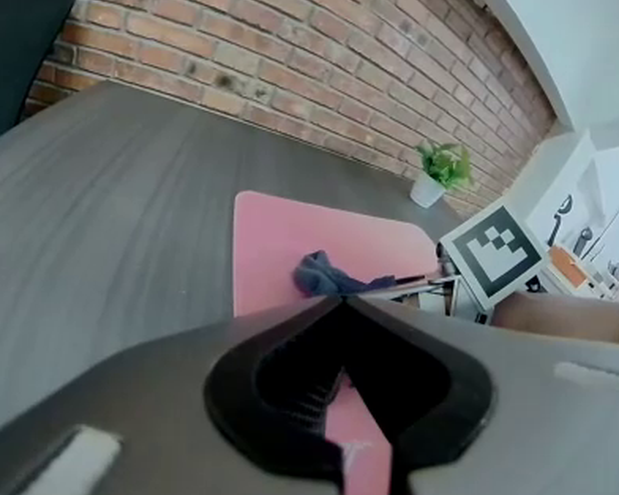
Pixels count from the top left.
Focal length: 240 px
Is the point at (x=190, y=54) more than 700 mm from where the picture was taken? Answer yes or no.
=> no
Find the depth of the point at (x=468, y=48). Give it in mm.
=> 485 mm
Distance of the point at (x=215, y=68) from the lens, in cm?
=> 45.8 cm
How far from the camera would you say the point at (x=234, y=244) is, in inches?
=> 11.4 in
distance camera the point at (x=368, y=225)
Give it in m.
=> 0.459 m
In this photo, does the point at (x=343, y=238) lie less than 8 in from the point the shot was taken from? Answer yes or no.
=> no
